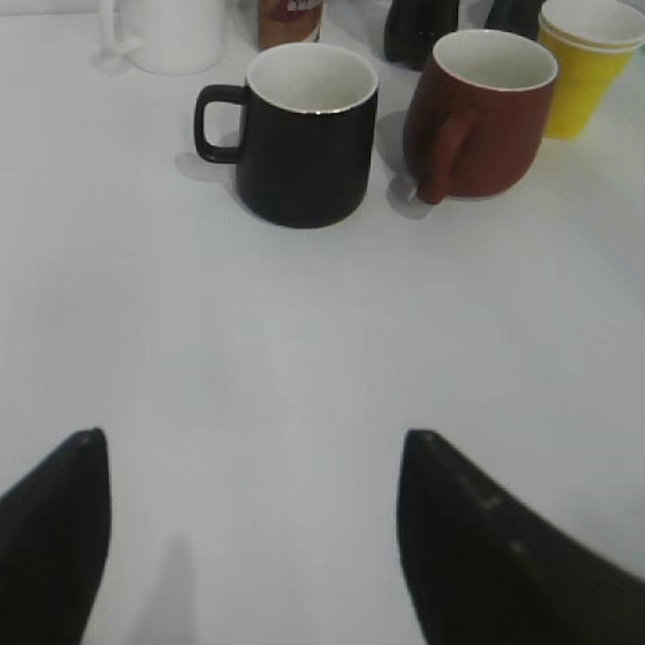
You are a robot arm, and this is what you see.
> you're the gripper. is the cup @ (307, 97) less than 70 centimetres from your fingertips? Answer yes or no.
yes
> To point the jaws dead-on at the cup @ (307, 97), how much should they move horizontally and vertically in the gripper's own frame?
4.2 centimetres to the right; 4.4 centimetres up
